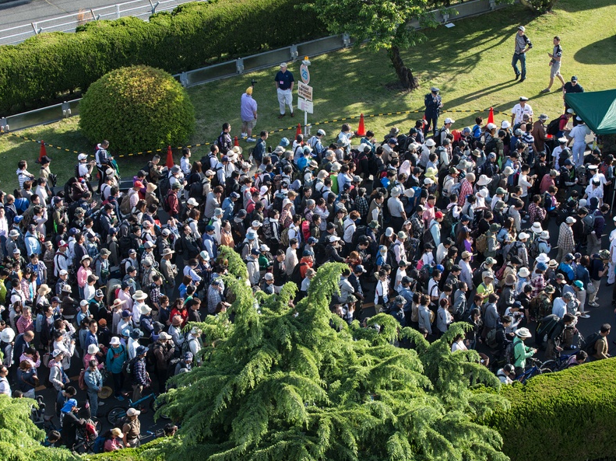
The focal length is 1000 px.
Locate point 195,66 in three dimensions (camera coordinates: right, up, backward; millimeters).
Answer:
(-3081, 4484, -27337)

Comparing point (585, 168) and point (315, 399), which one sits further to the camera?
point (585, 168)

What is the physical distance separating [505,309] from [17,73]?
47.9ft

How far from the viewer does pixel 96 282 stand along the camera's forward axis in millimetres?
17210

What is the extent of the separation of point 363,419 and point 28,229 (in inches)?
373

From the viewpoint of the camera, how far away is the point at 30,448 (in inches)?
420

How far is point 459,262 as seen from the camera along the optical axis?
17280 millimetres

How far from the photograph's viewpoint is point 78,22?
2932 cm

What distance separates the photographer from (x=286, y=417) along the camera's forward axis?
411 inches

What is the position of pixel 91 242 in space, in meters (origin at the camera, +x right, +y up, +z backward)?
(-3.78, -0.22, -17.52)

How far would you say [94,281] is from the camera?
54.0ft

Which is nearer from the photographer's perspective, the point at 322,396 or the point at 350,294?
the point at 322,396

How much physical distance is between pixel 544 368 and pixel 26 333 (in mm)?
7947

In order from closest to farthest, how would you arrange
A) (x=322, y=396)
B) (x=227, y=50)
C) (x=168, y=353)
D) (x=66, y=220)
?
(x=322, y=396) < (x=168, y=353) < (x=66, y=220) < (x=227, y=50)

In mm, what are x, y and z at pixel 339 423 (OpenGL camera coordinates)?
(327, -2030, -10536)

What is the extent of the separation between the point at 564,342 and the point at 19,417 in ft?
28.5

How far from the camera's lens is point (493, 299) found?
629 inches

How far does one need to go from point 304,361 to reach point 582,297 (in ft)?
25.1

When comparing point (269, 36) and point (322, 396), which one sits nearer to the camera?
point (322, 396)

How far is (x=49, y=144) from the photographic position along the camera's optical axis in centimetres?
2444

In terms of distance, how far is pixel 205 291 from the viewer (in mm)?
17317

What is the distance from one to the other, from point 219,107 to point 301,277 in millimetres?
9739

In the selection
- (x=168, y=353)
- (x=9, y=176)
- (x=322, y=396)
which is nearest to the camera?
(x=322, y=396)
